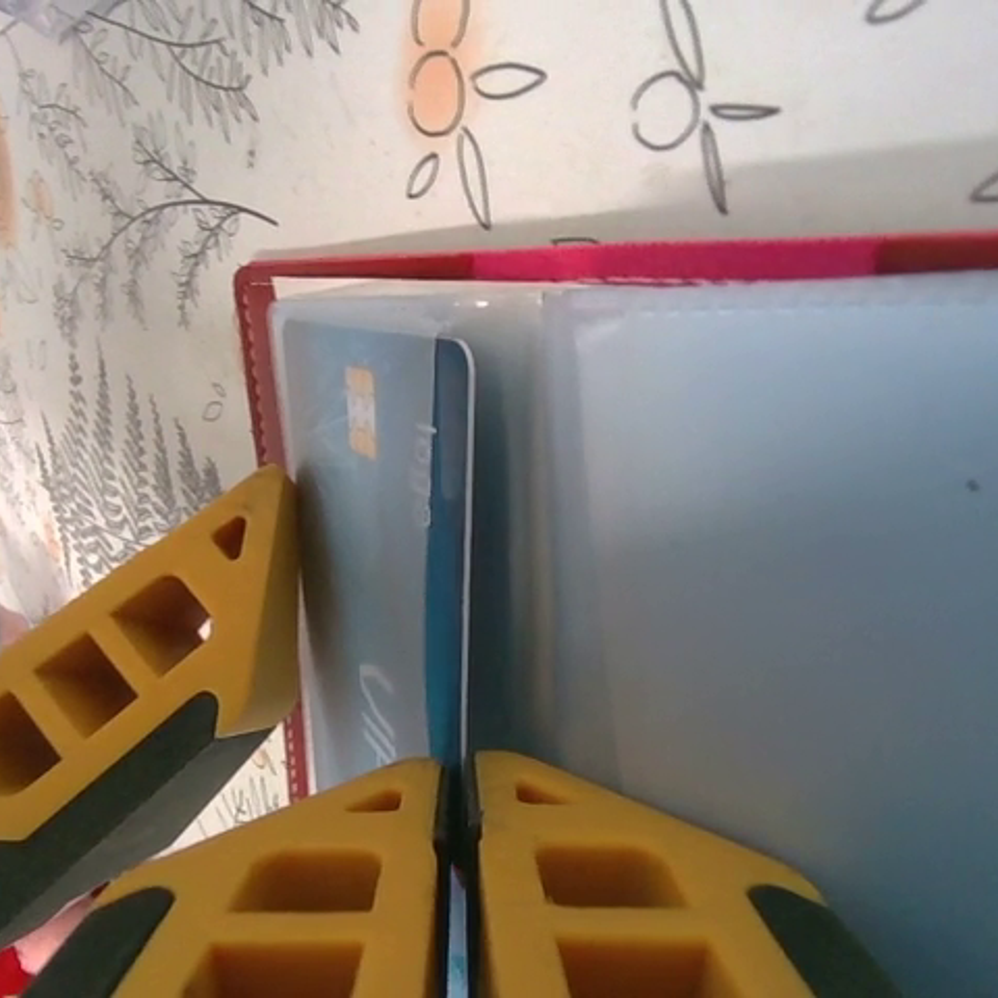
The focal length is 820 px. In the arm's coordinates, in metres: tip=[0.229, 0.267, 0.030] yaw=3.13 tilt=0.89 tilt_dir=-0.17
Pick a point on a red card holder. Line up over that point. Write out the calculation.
Red card holder: at (660, 258)
Going straight down, the gripper lands at: (512, 766)
Offset right in the image ≈ 0.013 m
Offset up in the image ≈ 0.059 m
Image right, in the arm's axes = (cos(yaw), sin(yaw)) = (cos(3.13), sin(3.13)) = (-1.000, 0.012)
Image up, in the arm's axes = (-sin(yaw), cos(yaw)) = (-0.012, -1.000)
Move = offset right × image right + offset up × image up = 0.013 × (-1.000, 0.012) + 0.059 × (-0.012, -1.000) = (-0.014, -0.059) m
Goal = tip + move = (0.229, 0.267) + (-0.014, -0.059) = (0.215, 0.208) m
Length of the move = √((-0.014)² + (-0.059)²) = 0.061 m
Lined up before moving (within 0.02 m)? 0.061 ≥ 0.02, so no
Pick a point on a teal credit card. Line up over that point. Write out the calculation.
Teal credit card: at (389, 562)
Going straight down, the gripper lands at: (512, 766)
Offset right in the image ≈ -0.018 m
Offset up in the image ≈ 0.022 m
Image right, in the arm's axes = (cos(yaw), sin(yaw)) = (cos(3.13), sin(3.13)) = (-1.000, 0.012)
Image up, in the arm's axes = (-sin(yaw), cos(yaw)) = (-0.012, -1.000)
Move = offset right × image right + offset up × image up = -0.018 × (-1.000, 0.012) + 0.022 × (-0.012, -1.000) = (0.018, -0.022) m
Goal = tip + move = (0.229, 0.267) + (0.018, -0.022) = (0.247, 0.245) m
Length of the move = √(0.018² + (-0.022)²) = 0.028 m
Lined up before moving (within 0.02 m)? 0.028 ≥ 0.02, so no
